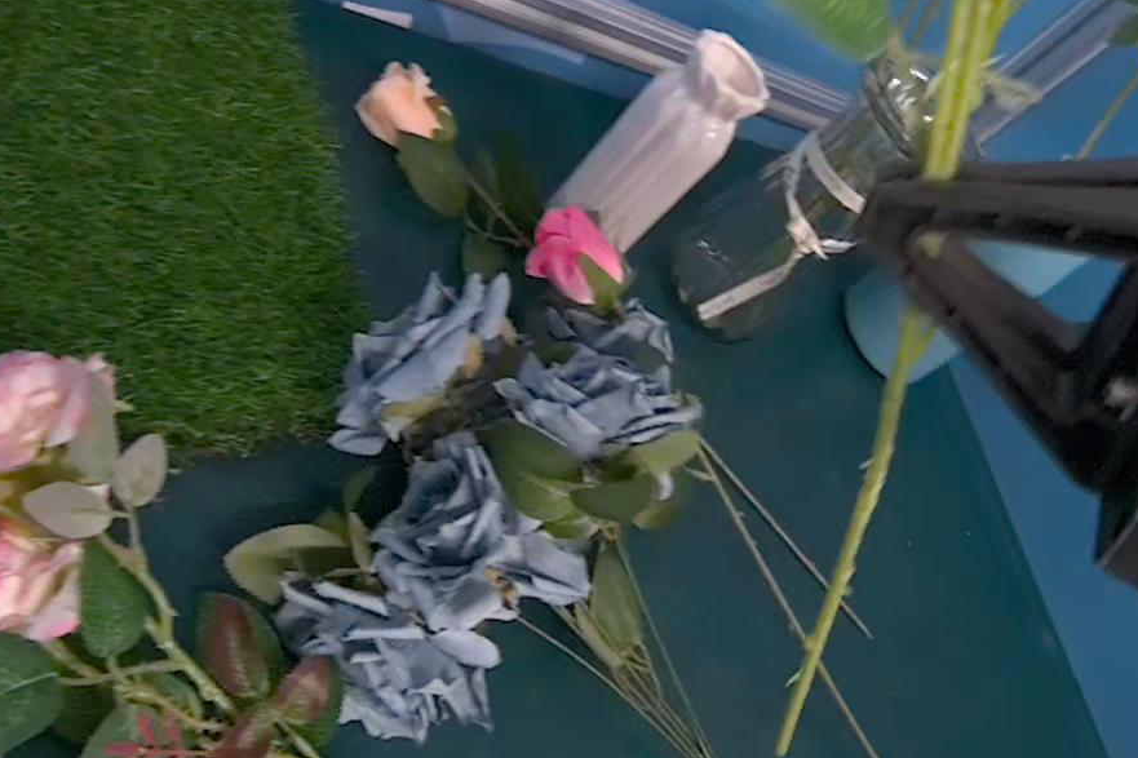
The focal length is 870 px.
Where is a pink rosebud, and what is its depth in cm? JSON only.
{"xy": [8, 585], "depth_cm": 28.2}
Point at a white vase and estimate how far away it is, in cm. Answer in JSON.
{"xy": [671, 133], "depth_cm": 47.7}
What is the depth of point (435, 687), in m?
0.340
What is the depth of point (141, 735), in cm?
30.3
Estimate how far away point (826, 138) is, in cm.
53.7
